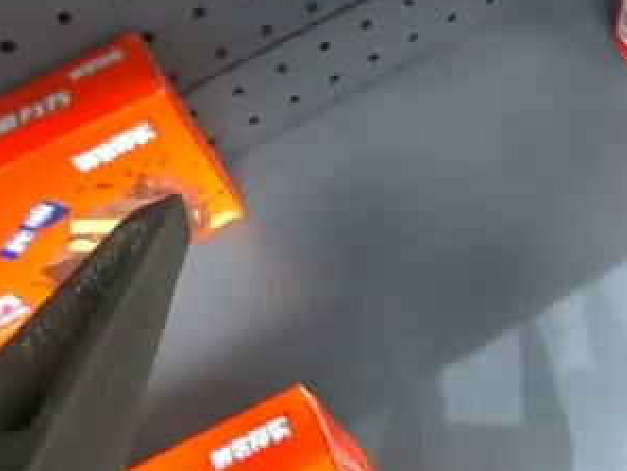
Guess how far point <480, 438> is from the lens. 28.2 cm
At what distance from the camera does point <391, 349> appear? 31.3 cm
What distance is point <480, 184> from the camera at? 34.8 cm
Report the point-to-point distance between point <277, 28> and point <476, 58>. 11.7 cm
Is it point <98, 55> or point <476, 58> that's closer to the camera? point <98, 55>
